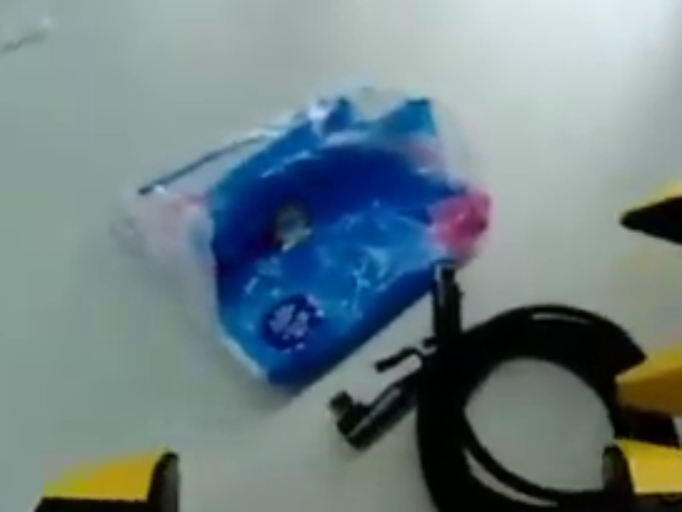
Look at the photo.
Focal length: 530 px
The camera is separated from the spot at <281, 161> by 19.8 cm.
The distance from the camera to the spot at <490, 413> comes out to 18.4 cm.
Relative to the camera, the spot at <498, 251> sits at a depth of 23.7 cm.
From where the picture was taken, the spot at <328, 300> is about 18.9 cm away.
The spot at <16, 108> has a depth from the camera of 24.2 cm.
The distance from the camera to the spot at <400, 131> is 23.0 cm.
